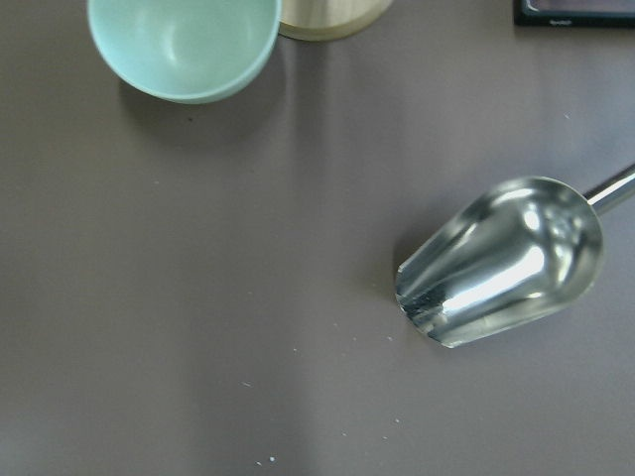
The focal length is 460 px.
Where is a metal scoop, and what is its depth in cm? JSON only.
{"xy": [501, 261], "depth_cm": 33.3}
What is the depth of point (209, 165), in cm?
36.9
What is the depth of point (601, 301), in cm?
35.6
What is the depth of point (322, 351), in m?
0.36
